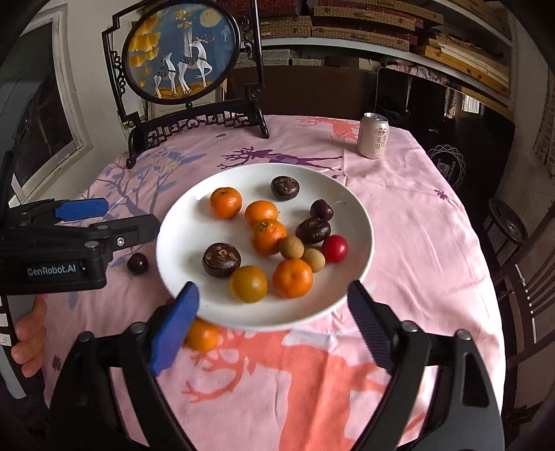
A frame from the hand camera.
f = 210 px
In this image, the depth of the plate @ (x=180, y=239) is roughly 25.3 centimeters.
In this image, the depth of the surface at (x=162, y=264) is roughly 20.4 centimeters.
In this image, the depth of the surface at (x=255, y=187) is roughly 32.5 centimeters.
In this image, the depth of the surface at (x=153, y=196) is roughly 35.0 centimeters.
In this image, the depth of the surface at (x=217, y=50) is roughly 37.6 centimeters.
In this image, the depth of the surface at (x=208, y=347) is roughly 16.2 centimeters.
